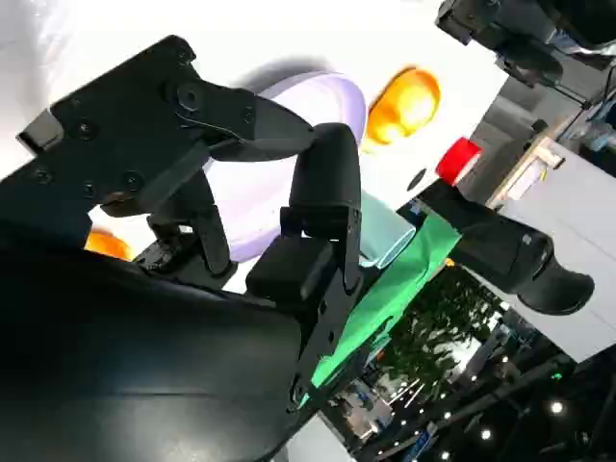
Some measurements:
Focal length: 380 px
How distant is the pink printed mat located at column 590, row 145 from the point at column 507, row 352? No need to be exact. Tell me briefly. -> No pink printed mat in view, so I can't say.
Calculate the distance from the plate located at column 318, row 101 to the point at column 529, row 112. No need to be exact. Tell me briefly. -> 2.4 metres
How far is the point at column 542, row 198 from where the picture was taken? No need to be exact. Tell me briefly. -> The camera is 2.2 metres from the point at column 542, row 198.
